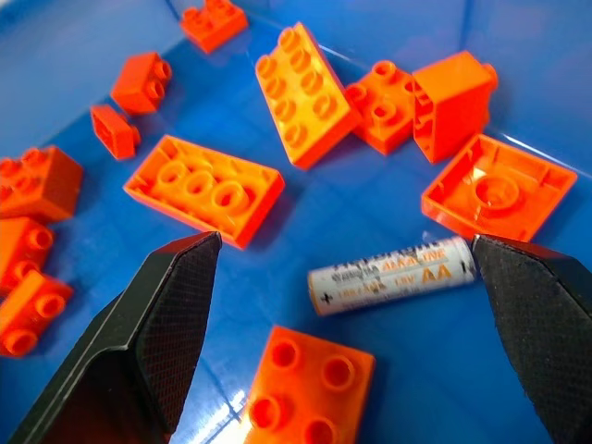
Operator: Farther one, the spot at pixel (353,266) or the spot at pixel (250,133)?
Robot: spot at pixel (250,133)
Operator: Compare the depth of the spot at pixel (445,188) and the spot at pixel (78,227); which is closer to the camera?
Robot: spot at pixel (445,188)
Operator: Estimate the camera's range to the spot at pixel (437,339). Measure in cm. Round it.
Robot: 10
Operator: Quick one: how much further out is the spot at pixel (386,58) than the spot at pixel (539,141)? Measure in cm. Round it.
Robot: 3
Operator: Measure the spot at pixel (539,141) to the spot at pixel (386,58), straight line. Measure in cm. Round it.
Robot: 7
